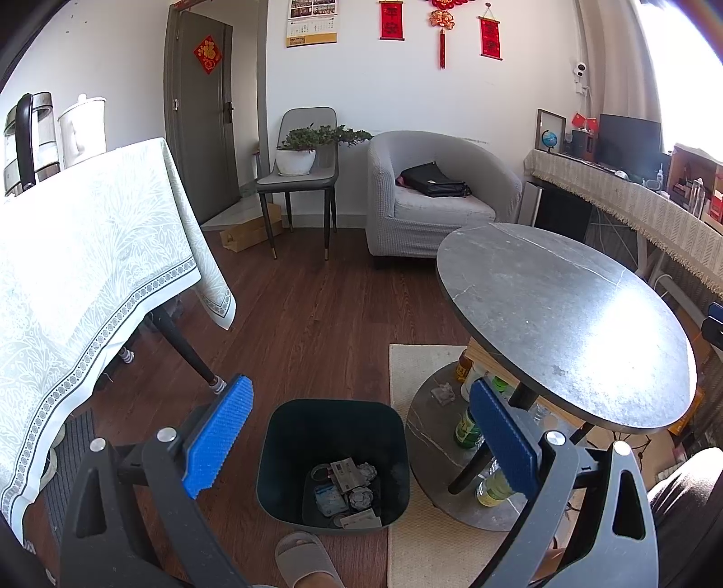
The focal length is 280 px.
In camera coordinates, the spot at pixel (156, 423) has a depth of 637 millimetres.
In camera coordinates, the spot at pixel (432, 364) has a depth of 888 millimetres.
In camera coordinates, the spot at pixel (525, 104) has a depth of 1232 millimetres.
